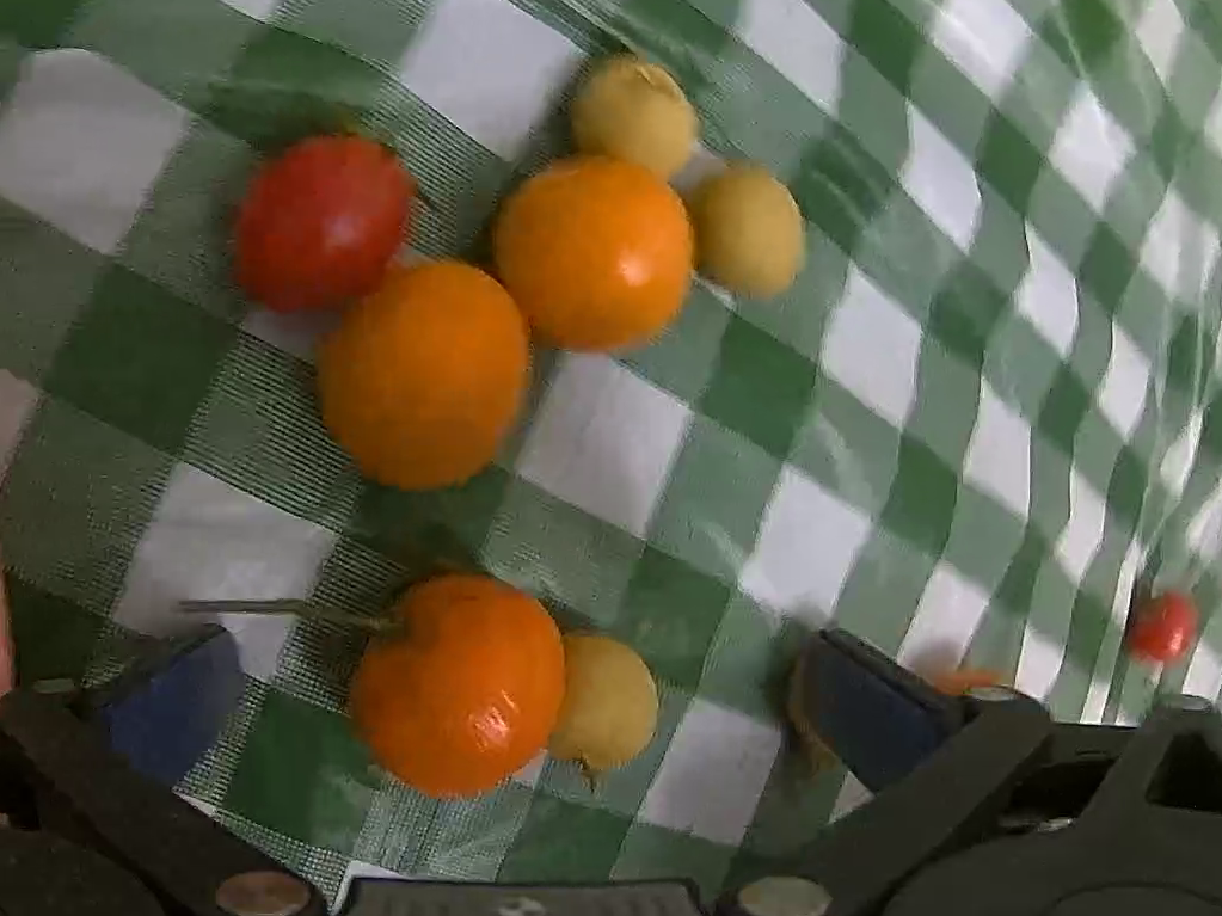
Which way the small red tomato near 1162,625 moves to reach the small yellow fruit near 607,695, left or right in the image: left.
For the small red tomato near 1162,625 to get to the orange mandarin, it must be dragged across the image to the left.
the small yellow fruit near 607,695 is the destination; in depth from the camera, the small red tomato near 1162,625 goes closer
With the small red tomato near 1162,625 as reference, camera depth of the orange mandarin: closer.
